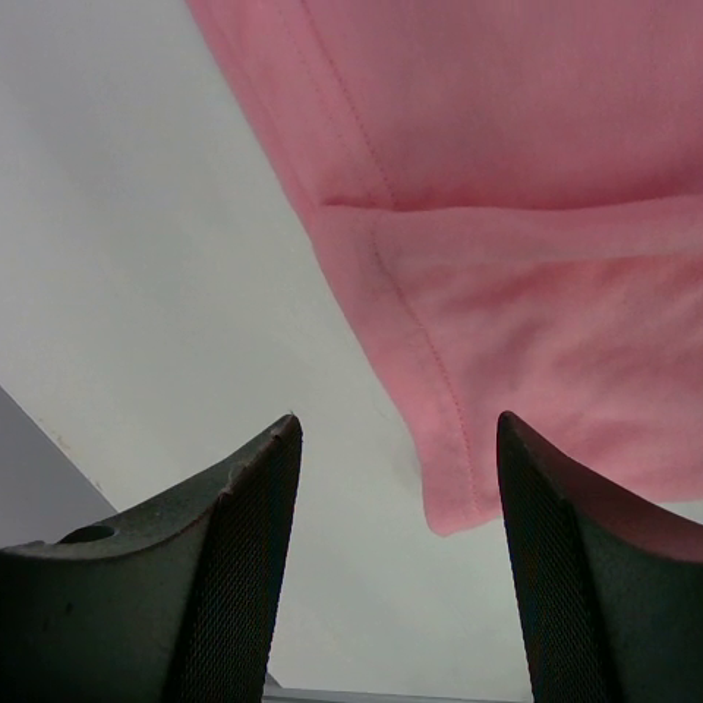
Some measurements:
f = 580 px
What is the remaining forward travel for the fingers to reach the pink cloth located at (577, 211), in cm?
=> Close to 3.7cm.
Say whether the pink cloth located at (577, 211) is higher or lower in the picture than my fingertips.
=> The pink cloth located at (577, 211) is higher in the picture.
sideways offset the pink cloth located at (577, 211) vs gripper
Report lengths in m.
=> Roughly 0.046m to the right.
